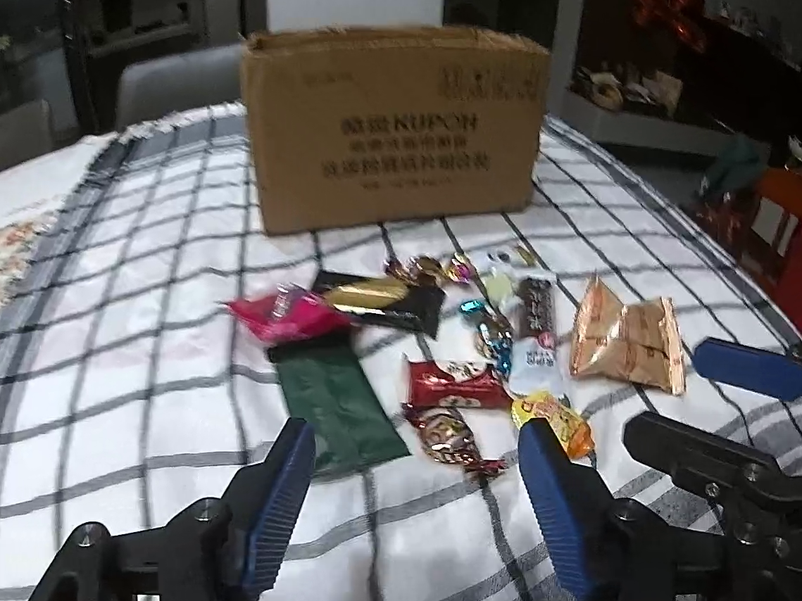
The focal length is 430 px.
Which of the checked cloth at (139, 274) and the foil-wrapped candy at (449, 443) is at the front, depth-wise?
The foil-wrapped candy
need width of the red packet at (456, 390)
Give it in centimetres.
2.4 cm
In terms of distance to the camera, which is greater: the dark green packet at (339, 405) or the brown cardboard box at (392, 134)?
The brown cardboard box
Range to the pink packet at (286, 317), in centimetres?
22.8 cm
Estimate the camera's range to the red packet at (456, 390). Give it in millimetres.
218 mm
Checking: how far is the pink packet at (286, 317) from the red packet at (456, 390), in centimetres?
9.9 cm
